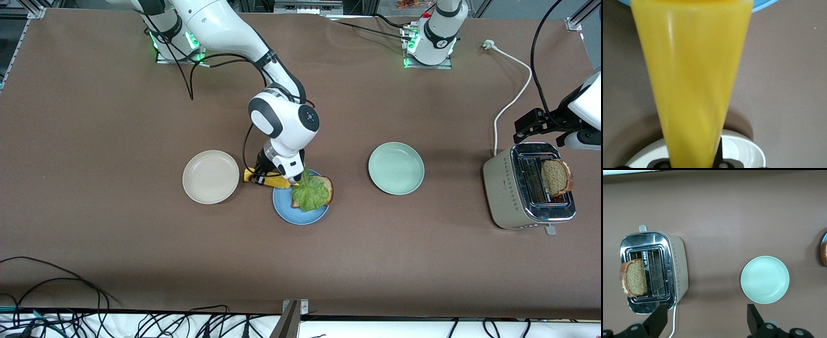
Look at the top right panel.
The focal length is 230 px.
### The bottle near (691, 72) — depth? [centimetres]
roughly 7.8 centimeters

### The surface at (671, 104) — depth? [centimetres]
roughly 8.7 centimeters

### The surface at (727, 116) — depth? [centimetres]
roughly 27.7 centimeters

